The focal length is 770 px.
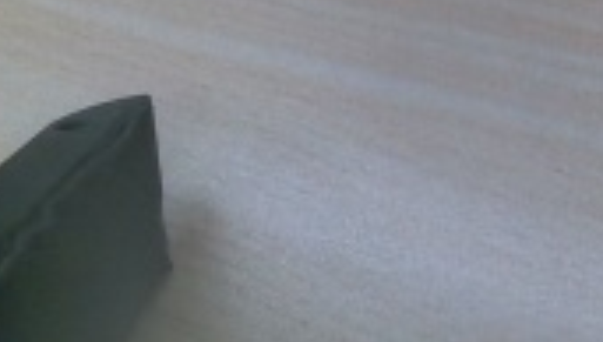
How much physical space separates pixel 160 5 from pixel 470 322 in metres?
0.069

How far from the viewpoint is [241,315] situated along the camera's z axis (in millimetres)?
104

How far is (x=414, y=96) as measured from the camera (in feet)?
0.372

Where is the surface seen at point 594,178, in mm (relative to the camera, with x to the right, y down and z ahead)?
(42, 1, 105)

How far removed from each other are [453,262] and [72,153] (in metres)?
0.051

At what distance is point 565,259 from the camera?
0.101 meters

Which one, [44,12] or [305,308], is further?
[44,12]

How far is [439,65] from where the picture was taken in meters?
0.115

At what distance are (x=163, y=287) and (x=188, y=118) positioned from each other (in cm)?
2.5

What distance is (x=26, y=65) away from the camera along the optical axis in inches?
4.86

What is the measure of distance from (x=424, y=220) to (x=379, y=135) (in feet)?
0.047

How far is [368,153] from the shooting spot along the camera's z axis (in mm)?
111

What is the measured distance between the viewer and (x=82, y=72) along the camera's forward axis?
12.2 centimetres

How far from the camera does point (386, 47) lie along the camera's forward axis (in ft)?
0.385

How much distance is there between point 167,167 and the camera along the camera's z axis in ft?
0.374

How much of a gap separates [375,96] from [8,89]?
2.18 inches

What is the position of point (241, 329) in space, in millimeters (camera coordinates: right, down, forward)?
(-7, 20, 104)

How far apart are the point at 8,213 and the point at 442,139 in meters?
0.061

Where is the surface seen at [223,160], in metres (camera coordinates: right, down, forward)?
(-0.011, -0.002, 0.113)

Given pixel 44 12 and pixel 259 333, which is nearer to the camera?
pixel 259 333
